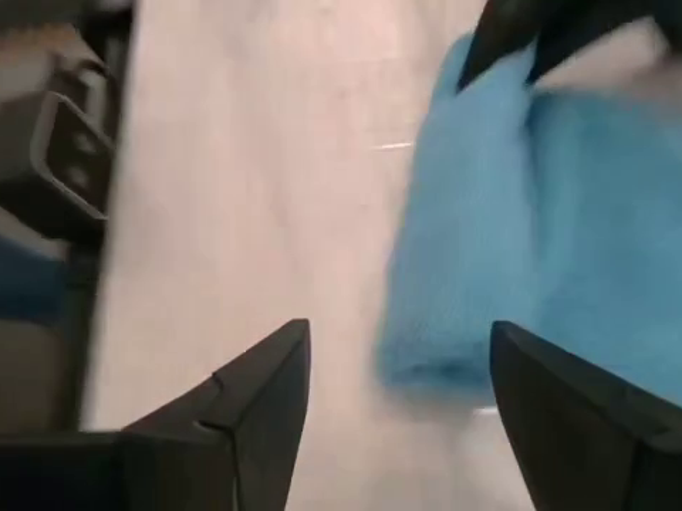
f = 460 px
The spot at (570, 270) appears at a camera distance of 6.8 inches.
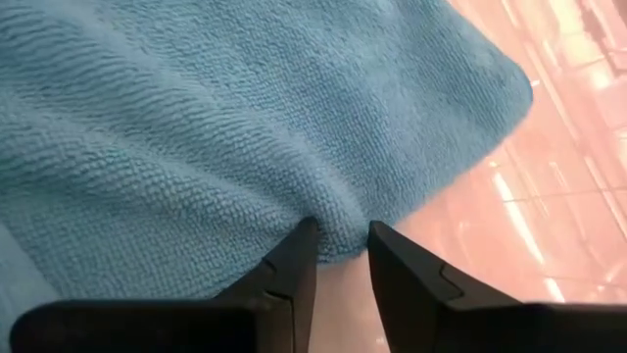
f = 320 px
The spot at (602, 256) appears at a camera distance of 7.0 inches.
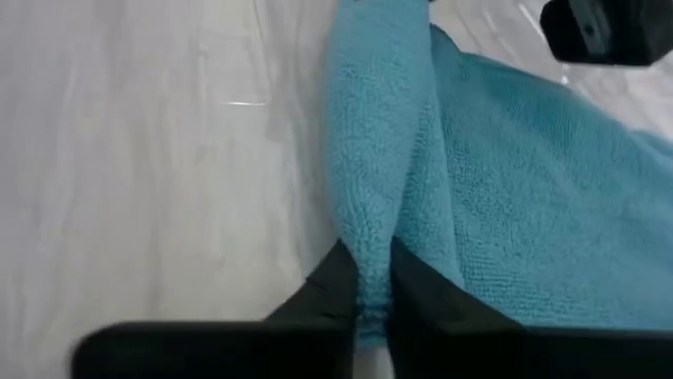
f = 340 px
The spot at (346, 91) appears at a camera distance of 4.6 inches.
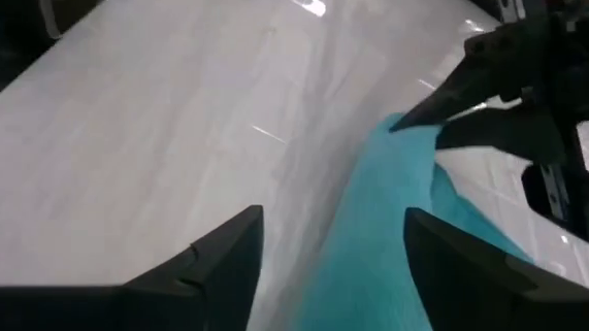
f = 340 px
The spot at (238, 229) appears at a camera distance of 3.3 inches.
